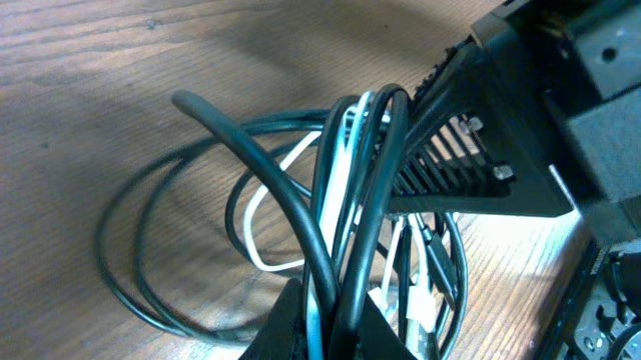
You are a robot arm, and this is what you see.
* **closest between the spot at (220, 194) and the spot at (99, 273):** the spot at (99, 273)
* **lens-to-spot at (612, 323) distance:** 281mm
* **the spot at (29, 335) / the spot at (607, 186) distance:** 254mm
* **the spot at (29, 335) z-depth:** 168mm
* **the spot at (546, 251) z distance from camera:** 328mm
* **the spot at (220, 194) → the spot at (546, 251) length:** 321mm
* **measured depth of the spot at (607, 186):** 83mm
